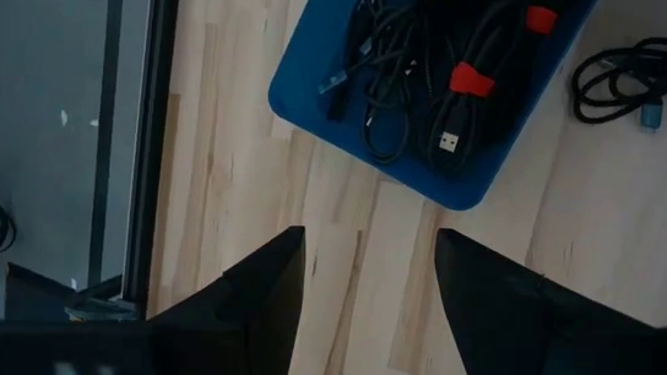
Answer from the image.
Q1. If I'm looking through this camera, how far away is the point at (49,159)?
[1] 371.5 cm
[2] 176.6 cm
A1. [2] 176.6 cm

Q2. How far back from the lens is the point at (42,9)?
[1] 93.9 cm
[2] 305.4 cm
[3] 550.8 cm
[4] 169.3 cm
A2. [4] 169.3 cm

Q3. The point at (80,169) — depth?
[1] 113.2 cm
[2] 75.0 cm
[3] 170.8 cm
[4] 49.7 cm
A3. [3] 170.8 cm

